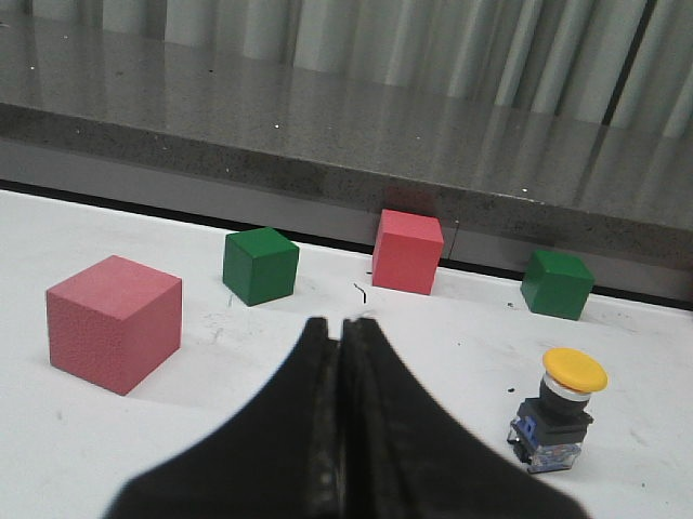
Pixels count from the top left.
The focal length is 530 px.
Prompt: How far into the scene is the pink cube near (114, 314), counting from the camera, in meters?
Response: 0.325 m

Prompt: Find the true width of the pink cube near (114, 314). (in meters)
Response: 0.092 m

